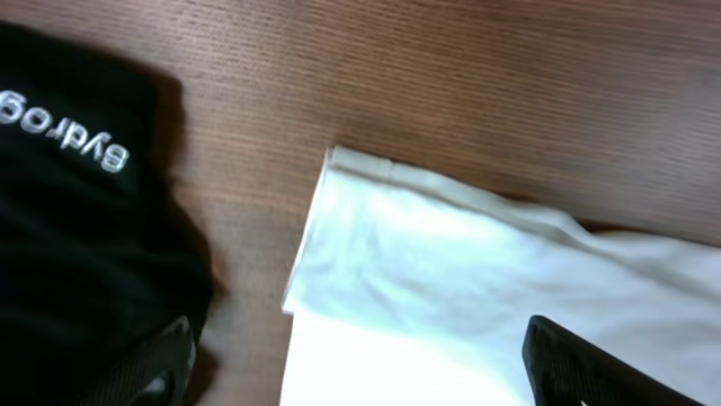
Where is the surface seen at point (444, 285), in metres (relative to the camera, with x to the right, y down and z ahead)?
(0.041, 0.040, 0.180)

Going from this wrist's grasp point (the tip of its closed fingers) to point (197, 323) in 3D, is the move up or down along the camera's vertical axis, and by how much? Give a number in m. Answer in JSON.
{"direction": "down", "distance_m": 0.021}

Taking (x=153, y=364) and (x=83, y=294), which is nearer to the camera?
(x=153, y=364)

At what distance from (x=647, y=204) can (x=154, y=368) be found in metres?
0.200

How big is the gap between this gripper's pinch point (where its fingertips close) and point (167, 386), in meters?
0.046

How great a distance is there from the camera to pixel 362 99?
15.0cm

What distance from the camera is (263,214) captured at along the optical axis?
16.7cm

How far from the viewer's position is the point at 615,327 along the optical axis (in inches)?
7.46

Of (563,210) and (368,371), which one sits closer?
(563,210)

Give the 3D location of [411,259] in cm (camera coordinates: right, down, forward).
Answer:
(2.4, 2.7, 17.5)

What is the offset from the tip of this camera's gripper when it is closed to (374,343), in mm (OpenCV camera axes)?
(8, 39, 96)

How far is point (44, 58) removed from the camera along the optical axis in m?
0.120

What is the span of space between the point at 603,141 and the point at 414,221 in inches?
3.48

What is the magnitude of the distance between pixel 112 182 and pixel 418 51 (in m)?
0.127

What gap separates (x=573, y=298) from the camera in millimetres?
183

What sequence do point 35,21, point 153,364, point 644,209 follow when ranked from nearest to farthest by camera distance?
point 153,364, point 35,21, point 644,209

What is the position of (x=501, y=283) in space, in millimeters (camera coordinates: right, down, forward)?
(69, 39, 180)

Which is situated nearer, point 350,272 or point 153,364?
point 153,364

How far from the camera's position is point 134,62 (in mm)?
144

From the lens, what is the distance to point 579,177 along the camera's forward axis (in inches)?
6.38

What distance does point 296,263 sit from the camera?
0.175m

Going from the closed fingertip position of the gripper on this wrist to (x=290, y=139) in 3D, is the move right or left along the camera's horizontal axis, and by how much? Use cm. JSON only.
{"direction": "left", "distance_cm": 2.9}

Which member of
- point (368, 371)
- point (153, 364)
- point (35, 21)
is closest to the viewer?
point (153, 364)

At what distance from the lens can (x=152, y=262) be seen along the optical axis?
6.04 inches

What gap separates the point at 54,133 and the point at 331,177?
3.88 inches

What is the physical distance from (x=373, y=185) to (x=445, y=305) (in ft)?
0.237

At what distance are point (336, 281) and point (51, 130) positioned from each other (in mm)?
124
